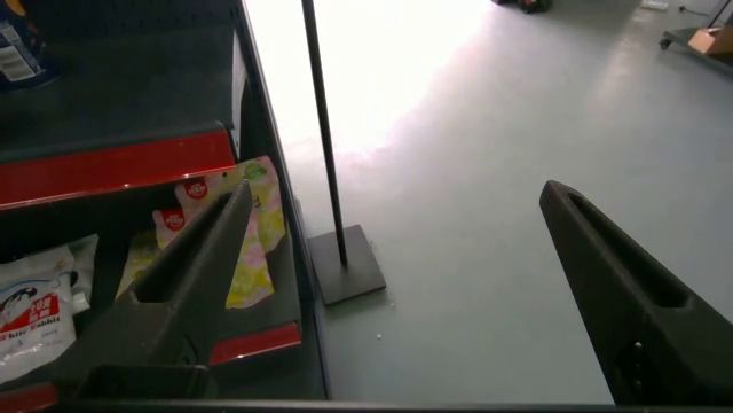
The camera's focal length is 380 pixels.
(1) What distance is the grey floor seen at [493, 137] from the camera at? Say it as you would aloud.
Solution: One hundred eighty-nine centimetres
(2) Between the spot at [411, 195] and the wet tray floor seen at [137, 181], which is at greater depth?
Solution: No wet tray floor in this image
